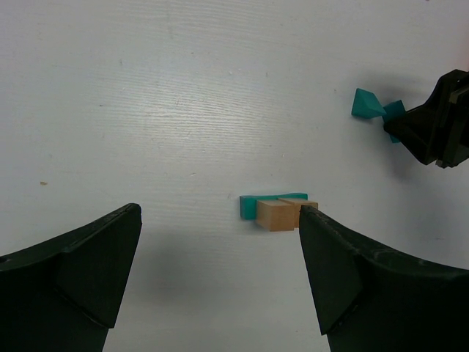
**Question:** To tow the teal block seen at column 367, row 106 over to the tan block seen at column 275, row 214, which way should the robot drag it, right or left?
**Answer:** left

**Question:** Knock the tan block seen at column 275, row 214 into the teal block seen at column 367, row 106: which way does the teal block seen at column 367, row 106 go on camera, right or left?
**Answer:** right

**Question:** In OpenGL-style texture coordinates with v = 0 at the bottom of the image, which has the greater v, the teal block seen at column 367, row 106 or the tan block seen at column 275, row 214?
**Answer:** the teal block

